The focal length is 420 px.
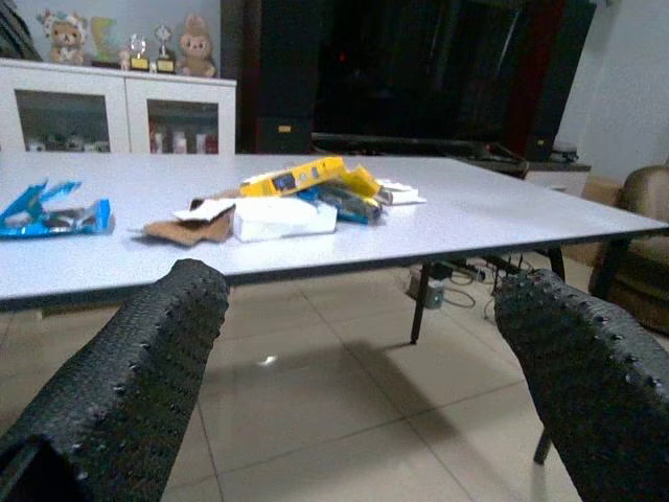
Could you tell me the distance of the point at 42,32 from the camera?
1409 mm

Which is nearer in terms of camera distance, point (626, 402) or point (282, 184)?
point (626, 402)

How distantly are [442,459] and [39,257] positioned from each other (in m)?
1.04

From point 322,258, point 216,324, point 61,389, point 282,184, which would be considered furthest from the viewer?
point 282,184

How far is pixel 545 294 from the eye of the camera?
0.09 m

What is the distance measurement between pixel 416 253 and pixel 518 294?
0.45 meters

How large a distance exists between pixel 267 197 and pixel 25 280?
31.1 centimetres

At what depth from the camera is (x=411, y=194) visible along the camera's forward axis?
2.601 feet

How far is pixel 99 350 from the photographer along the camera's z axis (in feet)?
0.21

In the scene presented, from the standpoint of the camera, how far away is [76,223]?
50.4cm

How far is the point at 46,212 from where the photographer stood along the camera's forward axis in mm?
517

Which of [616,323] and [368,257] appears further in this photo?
[368,257]

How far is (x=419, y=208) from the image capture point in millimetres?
756

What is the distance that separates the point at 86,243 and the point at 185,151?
1095mm

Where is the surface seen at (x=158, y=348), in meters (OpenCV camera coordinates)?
(-0.028, 0.016, 0.068)

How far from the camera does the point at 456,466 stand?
1.09 metres

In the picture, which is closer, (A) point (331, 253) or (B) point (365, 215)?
(A) point (331, 253)

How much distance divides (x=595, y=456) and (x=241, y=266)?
0.42 metres

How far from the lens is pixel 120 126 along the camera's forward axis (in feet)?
4.41

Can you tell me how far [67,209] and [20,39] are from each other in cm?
128.2

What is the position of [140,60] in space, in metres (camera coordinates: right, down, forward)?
(-0.694, -0.676, 1.509)

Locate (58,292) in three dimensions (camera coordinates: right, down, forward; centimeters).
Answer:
(-24.6, 3.9, 37.5)

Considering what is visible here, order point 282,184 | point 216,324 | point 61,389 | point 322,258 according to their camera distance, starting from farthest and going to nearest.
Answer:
point 282,184 → point 322,258 → point 216,324 → point 61,389
